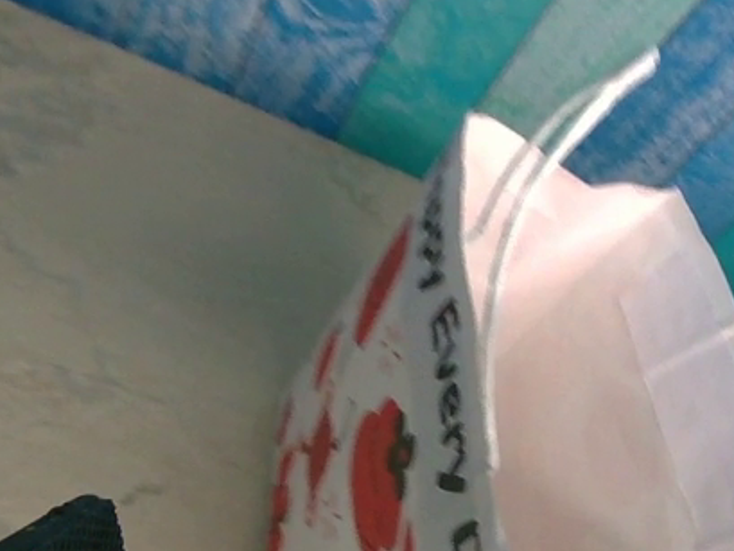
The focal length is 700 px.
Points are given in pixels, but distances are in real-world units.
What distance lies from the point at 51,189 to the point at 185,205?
0.086m

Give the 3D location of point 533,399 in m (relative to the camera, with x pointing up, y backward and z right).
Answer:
(-0.069, -0.384, 0.093)

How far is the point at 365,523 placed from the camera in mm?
254

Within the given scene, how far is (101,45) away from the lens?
57.0 centimetres

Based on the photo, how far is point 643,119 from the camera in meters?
0.582

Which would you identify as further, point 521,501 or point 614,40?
point 614,40

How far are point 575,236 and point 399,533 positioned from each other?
150 mm

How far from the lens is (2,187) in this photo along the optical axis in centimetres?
46.8

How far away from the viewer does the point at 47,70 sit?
53.4 centimetres

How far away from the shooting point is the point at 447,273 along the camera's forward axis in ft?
0.767

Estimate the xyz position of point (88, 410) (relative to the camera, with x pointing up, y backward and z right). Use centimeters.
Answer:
(-7.7, -41.3, -15.8)

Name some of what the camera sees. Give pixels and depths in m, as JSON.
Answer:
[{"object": "bag", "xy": [575, 393], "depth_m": 0.351}]

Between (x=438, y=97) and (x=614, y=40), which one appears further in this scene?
(x=438, y=97)

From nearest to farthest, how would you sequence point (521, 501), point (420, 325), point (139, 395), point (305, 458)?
point (420, 325) < point (305, 458) < point (521, 501) < point (139, 395)

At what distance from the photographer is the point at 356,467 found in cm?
27.3

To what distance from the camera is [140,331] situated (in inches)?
17.80

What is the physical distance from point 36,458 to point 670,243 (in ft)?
1.119

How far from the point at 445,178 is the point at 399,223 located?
34.0 cm
